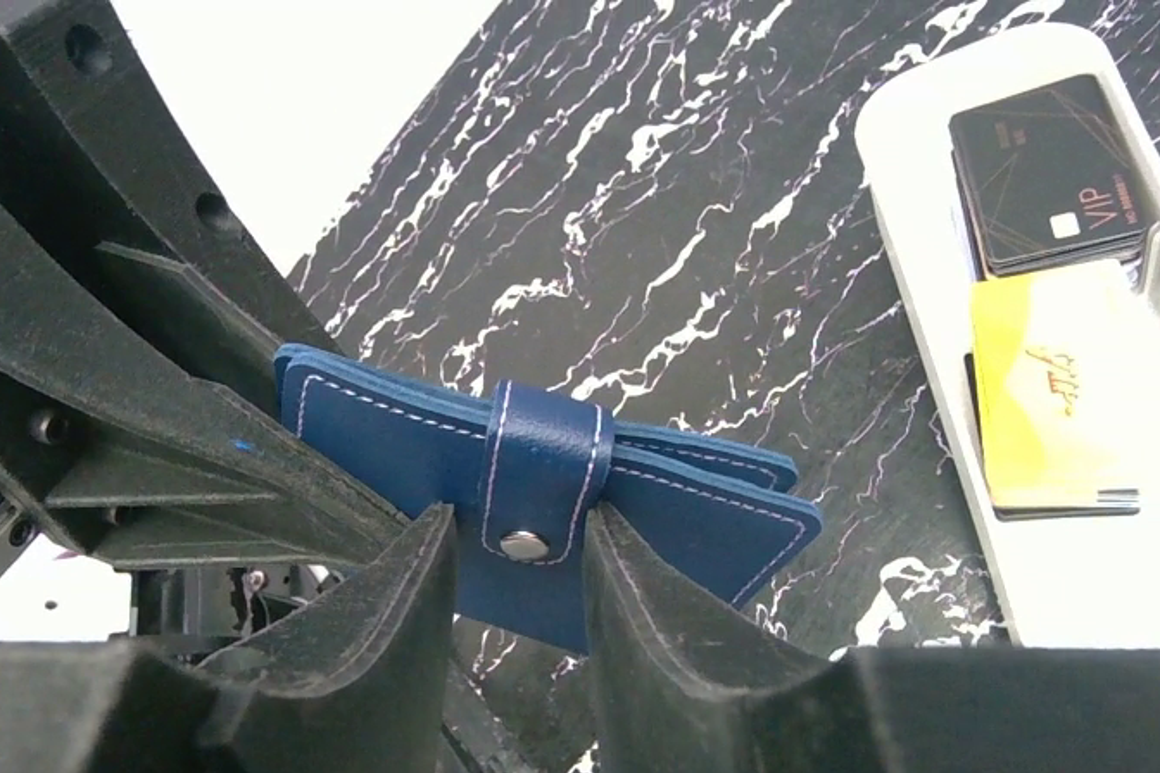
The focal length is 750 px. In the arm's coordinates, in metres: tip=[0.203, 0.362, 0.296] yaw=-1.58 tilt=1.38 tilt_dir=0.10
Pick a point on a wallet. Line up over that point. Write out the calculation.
Wallet: at (523, 456)
Where the gripper would land: (488, 510)
Gap right in the picture ≈ 0.018 m
Gap up in the picture ≈ 0.000 m
Picture right, in the arm's axes = (cos(yaw), sin(yaw)) = (cos(-1.58), sin(-1.58)) = (-0.009, -1.000)
Picture up, in the arm's axes = (-sin(yaw), cos(yaw)) = (1.000, -0.009)
Move = gap right × picture right + gap up × picture up = 0.018 × (-0.009, -1.000) + 0.000 × (1.000, -0.009) = (0.000, -0.018) m
Goal = tip + move = (0.203, 0.362) + (0.000, -0.018) = (0.203, 0.344) m
Length of the move = √(0.000² + (-0.018)²) = 0.018 m
Lined up before moving (within 0.02 m)? 0.018 < 0.02, so yes
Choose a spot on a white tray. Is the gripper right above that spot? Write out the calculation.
White tray: at (1109, 582)
Where the gripper would land: (488, 510)
Gap right in the picture ≈ 0.138 m
Gap up in the picture ≈ 0.028 m (as if seen from straight overhead; perspective puts the point's pixel below the landing spot)
Picture right, in the arm's axes = (cos(yaw), sin(yaw)) = (cos(-1.58), sin(-1.58)) = (-0.009, -1.000)
Picture up, in the arm's axes = (-sin(yaw), cos(yaw)) = (1.000, -0.009)
Move = gap right × picture right + gap up × picture up = 0.138 × (-0.009, -1.000) + 0.028 × (1.000, -0.009) = (0.027, -0.138) m
Goal = tip + move = (0.203, 0.362) + (0.027, -0.138) = (0.230, 0.224) m
Length of the move = √(0.027² + (-0.138)²) = 0.141 m
Lined up (within 0.02 m)? 0.141 ≥ 0.02, so no
